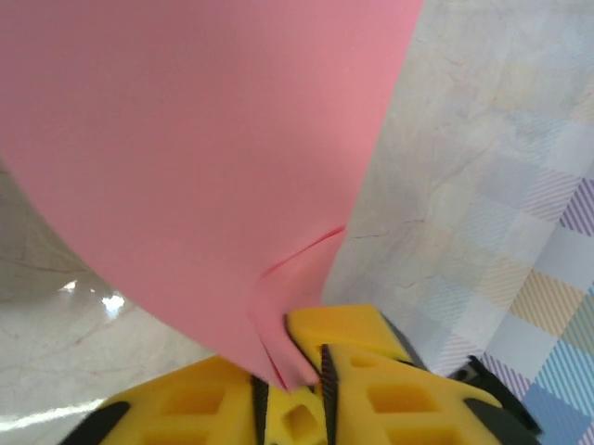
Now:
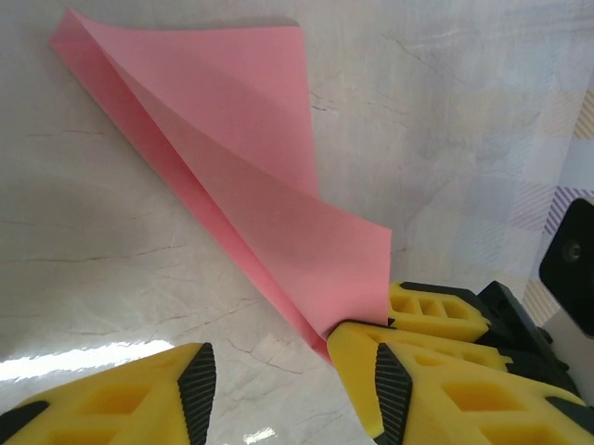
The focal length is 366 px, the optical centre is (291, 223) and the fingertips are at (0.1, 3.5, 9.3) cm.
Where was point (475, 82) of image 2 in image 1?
[537, 41]
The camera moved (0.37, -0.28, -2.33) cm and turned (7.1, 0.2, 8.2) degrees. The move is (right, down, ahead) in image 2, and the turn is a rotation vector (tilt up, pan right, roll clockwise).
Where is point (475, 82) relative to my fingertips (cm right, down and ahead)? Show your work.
Match in image 1: (537, 41)
Lens distortion: small
Corrected for the turn = (537, 41) rotated by (-7.1, -0.2, -8.2) degrees = (498, 64)
Disparity in x = 498 - 475 = 23 px
Pixels from centre = 498 - 291 = 207 px
Depth = (focal length * move right - pixels from centre * move ahead) / disparity = (366 * 0.37 - 207 * (-2.33)) / 23 = (135.42 - (-482.31)) / 23 = 617.73 / 23 = 26.9 cm
Right of the camera ~ 13.7 cm
Down from the camera ~ -10.5 cm
From the fingertips = (right, down, depth) - fingertips = (13.7, -10.5, 26.9) - (0.1, 3.5, 9.3) = (13.6, -14.0, 17.6) cm
Between the fingers? no
